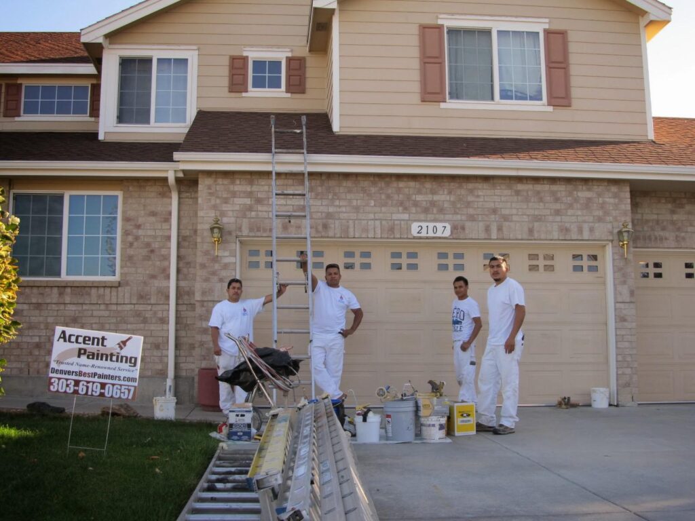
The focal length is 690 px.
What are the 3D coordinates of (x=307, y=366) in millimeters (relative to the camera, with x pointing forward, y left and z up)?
(9742, 568, -1495)

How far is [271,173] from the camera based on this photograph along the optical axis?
9.91 m

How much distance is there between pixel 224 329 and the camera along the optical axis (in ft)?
27.1

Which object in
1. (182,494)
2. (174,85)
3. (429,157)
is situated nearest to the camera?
(182,494)

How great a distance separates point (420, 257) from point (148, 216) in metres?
4.13

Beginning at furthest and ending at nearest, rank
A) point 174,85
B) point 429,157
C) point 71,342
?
1. point 174,85
2. point 429,157
3. point 71,342

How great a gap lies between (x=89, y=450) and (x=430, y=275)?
5598 mm

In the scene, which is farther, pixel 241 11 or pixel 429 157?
pixel 241 11

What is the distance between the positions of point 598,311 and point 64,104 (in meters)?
9.75

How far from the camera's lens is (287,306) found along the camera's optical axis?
8508 millimetres

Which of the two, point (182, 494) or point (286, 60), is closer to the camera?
point (182, 494)

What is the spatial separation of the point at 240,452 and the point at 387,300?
4211 millimetres

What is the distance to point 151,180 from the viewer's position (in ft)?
34.4

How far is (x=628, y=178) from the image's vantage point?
1022 cm

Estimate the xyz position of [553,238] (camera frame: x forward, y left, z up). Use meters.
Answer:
(10.21, -3.04, 0.33)

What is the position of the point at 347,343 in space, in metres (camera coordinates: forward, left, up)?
(9.90, 0.00, -1.19)

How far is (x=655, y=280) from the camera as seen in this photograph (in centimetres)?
1098

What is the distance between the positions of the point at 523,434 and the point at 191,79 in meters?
7.94

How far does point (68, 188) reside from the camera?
1053 centimetres

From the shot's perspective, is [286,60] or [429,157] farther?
[286,60]

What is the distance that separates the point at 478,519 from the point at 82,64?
35.6 feet

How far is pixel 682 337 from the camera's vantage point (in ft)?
35.9

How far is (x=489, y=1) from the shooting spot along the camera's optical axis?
11297mm
